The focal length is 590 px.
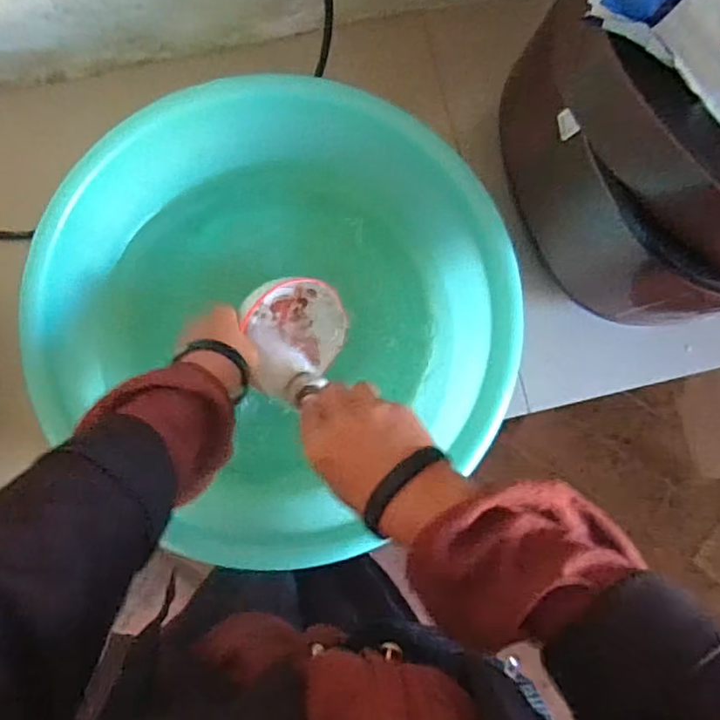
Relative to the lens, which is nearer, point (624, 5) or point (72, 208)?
point (624, 5)

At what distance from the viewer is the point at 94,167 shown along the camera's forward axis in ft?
1.511

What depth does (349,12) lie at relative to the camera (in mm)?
621

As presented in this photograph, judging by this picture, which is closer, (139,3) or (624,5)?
(624,5)

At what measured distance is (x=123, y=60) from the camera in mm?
613

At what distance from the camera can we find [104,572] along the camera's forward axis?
32.6cm

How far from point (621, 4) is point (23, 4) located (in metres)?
0.498

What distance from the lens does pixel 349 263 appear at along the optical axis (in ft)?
1.865

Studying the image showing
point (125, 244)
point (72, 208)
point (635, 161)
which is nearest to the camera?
point (635, 161)

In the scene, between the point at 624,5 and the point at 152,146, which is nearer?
the point at 624,5

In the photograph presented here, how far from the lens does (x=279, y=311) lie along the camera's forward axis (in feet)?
1.889

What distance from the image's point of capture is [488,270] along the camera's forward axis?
1.641 ft

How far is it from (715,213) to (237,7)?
47.8cm

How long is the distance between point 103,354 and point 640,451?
1.180 metres

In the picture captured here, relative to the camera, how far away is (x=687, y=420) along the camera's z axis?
1296mm

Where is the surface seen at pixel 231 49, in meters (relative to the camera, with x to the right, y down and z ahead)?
(-0.144, -0.347, 0.646)

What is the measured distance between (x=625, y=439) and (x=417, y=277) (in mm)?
968

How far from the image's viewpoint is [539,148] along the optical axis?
53.8 centimetres

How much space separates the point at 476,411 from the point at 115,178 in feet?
1.172

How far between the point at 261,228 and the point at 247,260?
3.4cm

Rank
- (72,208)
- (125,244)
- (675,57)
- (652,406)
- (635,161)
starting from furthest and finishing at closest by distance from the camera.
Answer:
(652,406) > (125,244) > (72,208) > (635,161) > (675,57)

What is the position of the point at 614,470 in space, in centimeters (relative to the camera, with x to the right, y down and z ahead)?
(55.5, 24.0, 135.1)

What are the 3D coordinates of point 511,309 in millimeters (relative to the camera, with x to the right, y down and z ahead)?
(122, -41, 489)
